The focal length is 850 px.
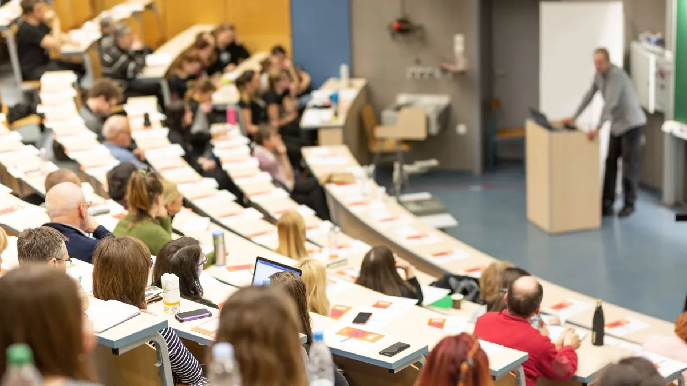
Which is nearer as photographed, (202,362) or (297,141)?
(202,362)

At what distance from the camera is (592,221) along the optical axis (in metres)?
9.20

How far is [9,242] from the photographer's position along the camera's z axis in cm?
485

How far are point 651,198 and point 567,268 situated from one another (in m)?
2.71

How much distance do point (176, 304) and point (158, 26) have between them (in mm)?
9308

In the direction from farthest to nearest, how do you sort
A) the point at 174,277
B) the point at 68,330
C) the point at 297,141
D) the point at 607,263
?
the point at 297,141, the point at 607,263, the point at 174,277, the point at 68,330

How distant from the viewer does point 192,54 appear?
10758 millimetres

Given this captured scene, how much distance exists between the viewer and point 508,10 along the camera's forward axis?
1219 cm

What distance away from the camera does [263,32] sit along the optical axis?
12469 mm

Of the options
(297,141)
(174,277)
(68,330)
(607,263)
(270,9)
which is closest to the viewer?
(68,330)

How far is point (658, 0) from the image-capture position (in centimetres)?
1015

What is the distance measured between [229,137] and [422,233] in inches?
113

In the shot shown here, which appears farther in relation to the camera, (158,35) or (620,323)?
(158,35)

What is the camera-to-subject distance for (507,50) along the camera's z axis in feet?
40.5

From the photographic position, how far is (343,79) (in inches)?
465

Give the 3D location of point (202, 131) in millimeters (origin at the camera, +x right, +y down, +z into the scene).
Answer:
(-1483, -646, 8969)

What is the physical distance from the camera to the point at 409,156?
12281mm

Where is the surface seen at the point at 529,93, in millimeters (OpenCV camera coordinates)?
(2713, -1450, 12375)

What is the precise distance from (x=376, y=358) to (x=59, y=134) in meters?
5.30

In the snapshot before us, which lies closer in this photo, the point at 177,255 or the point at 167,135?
the point at 177,255

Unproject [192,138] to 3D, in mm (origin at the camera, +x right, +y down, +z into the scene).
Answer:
(-1593, -580, 8977)

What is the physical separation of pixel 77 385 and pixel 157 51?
974cm

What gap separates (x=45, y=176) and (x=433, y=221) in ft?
13.3
